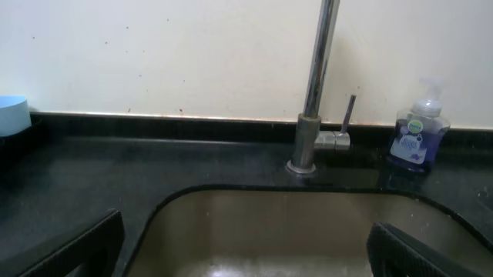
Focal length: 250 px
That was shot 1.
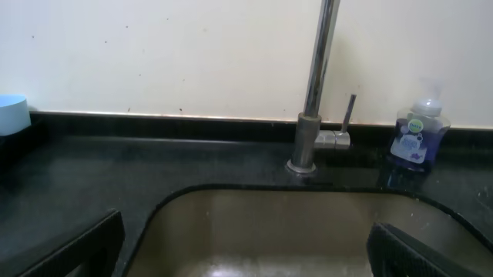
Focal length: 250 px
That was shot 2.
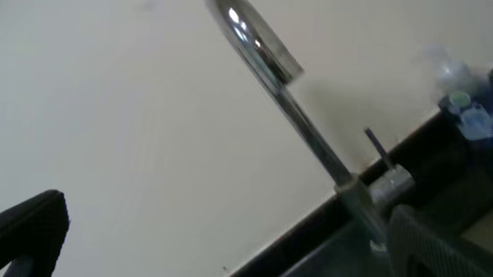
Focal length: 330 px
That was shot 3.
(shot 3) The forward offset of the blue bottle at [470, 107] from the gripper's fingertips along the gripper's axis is 24 centimeters.
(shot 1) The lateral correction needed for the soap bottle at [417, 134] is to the right.
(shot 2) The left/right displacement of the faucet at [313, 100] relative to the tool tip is 7 centimeters to the right.
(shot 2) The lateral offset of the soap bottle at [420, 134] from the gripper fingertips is 22 centimeters to the right.
